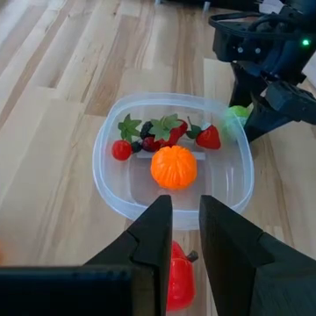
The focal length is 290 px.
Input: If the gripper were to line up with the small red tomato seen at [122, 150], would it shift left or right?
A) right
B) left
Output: B) left
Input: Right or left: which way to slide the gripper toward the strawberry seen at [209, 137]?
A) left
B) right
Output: B) right
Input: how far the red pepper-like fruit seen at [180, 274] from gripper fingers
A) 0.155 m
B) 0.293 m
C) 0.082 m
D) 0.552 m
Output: A) 0.155 m
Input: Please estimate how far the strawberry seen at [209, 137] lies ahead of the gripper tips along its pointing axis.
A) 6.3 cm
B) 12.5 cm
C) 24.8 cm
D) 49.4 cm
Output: C) 24.8 cm
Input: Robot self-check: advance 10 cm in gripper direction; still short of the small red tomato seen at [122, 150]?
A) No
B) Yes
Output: B) Yes
